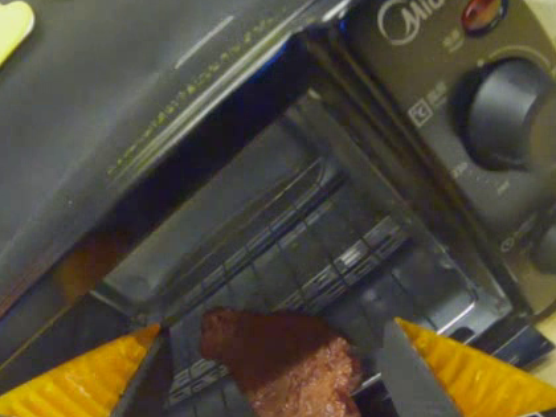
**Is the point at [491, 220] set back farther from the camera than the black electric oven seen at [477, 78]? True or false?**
true

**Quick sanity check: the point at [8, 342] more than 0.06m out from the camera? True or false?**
true

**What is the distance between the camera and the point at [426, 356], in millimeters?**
Close to 117mm.

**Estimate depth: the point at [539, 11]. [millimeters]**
It's roughly 197mm from the lens.

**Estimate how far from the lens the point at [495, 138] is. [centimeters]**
Roughly 10cm.

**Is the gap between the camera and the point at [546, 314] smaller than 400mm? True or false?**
true

